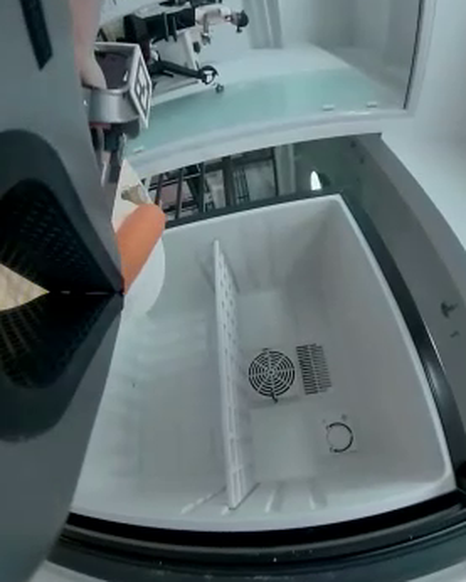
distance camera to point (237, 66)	2.11 m
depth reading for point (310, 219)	0.35 m
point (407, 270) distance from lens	2.38 m
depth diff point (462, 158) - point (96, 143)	1.01 m
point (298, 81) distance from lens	1.67 m
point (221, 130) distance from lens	1.45 m
